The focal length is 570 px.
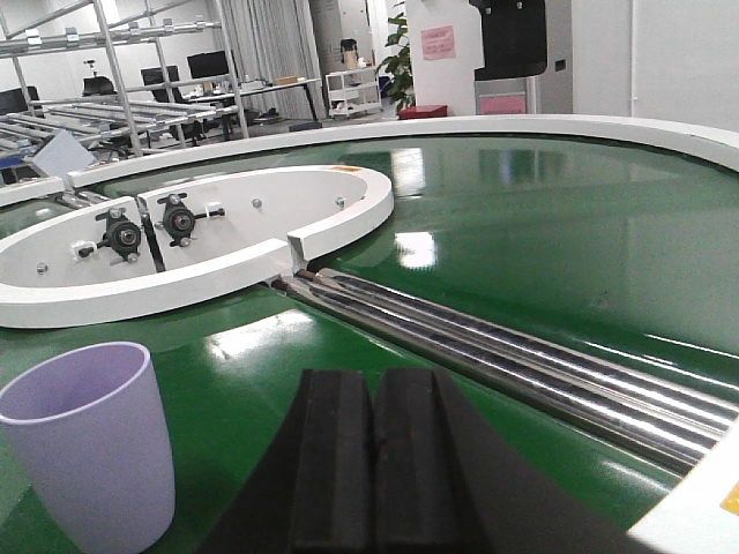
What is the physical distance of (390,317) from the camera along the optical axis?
1.780ft

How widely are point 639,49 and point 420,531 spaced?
343.0 cm

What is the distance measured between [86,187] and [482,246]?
1.198 meters

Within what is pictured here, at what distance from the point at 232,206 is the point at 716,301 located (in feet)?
2.934

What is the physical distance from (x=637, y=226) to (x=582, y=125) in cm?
59.3

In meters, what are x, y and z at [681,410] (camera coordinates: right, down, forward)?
(0.192, 0.093, 0.353)

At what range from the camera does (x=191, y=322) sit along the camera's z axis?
23.38 inches

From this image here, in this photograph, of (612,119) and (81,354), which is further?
(612,119)

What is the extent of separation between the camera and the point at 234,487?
0.354 meters

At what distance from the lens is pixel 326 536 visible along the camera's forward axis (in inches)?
2.90

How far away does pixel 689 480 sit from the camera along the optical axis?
25.3 centimetres

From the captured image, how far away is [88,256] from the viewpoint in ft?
3.305

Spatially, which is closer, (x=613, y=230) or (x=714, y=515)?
(x=714, y=515)

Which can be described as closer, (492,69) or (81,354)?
(81,354)

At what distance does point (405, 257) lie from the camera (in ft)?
2.247

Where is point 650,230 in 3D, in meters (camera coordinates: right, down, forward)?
(0.319, -0.031, 0.651)

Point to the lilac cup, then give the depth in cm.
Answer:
(91, 443), 28.7 cm

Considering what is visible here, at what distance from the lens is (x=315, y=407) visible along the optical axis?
10.1cm
